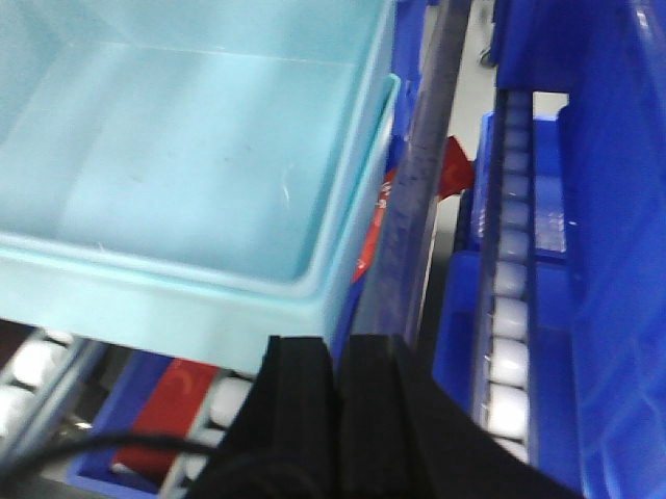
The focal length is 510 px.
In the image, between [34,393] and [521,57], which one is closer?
[34,393]

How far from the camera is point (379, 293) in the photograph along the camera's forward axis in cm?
36.8

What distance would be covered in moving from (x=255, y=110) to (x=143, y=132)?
8.5 cm

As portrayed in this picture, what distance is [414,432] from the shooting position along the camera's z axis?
78 millimetres

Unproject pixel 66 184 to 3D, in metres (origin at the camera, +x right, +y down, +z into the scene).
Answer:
(-0.192, -0.034, 0.374)

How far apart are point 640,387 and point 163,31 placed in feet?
1.317

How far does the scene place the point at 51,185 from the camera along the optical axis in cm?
37.4

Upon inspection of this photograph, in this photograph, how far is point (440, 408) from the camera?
0.086m

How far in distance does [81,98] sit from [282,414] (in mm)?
394

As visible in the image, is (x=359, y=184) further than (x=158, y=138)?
No

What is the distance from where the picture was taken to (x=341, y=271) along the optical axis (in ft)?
0.837

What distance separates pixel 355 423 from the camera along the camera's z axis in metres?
0.084

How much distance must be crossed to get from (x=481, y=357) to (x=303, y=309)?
18.4 cm

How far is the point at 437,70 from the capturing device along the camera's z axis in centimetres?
51.3

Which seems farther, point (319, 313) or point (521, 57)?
point (521, 57)

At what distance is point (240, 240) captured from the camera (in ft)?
1.155

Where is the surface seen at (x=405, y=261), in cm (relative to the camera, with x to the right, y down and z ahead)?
(5.5, 2.2, 38.6)
